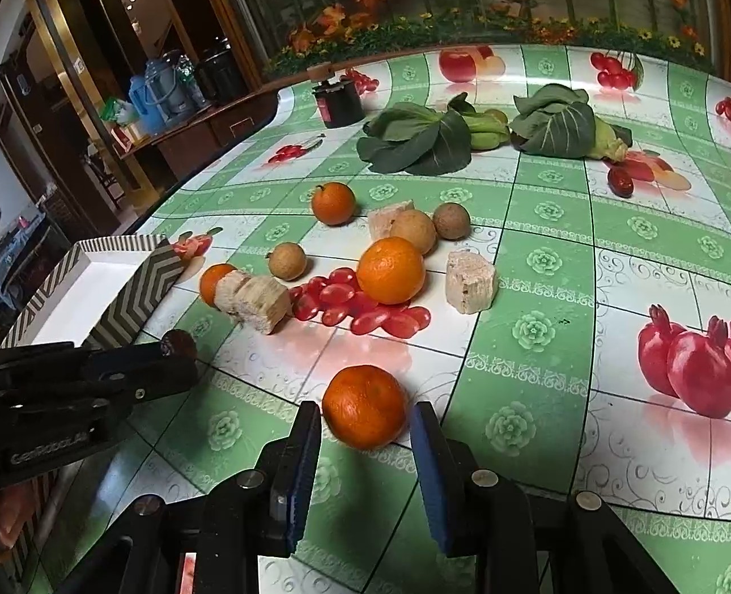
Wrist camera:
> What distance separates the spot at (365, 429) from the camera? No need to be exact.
about 0.12 m
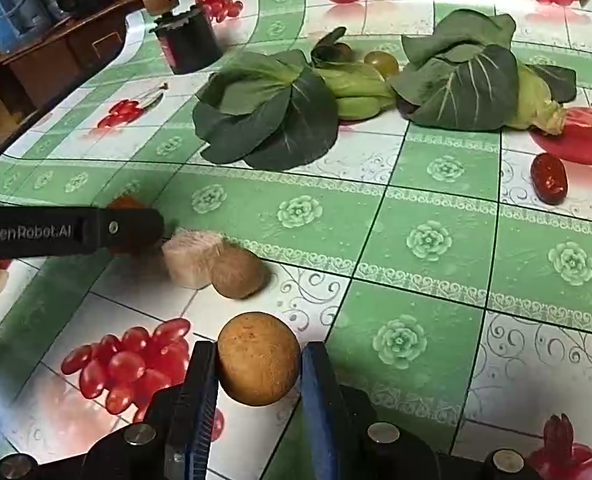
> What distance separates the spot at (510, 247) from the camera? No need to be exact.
about 0.17 m
